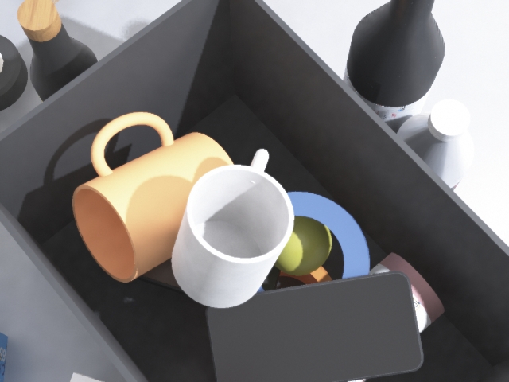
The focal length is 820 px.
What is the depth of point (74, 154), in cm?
70.2
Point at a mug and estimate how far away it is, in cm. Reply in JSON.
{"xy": [235, 229], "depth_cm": 64.2}
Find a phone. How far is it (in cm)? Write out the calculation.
Position in the image: (319, 332)
Edge pixels: (211, 351), (416, 319)
Apparent span = √((416 - 211)² + (351 - 319)²) = 207 px
Real span ≈ 16.0 cm
Depth = focal length × real span / apparent span = 820 × 16.0 / 207 = 63.4 cm
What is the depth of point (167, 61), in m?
0.691
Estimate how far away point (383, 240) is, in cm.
77.5
